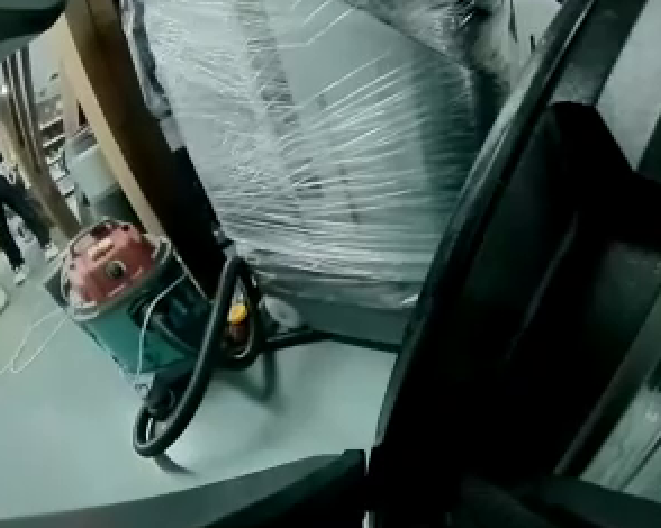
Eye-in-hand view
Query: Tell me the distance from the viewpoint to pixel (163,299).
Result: 32.5 inches.
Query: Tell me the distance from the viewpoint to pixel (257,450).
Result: 28.3 inches.
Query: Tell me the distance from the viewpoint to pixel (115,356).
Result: 34.1 inches.
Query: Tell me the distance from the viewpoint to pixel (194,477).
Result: 28.0 inches.
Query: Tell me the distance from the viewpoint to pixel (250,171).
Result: 25.9 inches.
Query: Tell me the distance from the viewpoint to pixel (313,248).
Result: 27.2 inches.
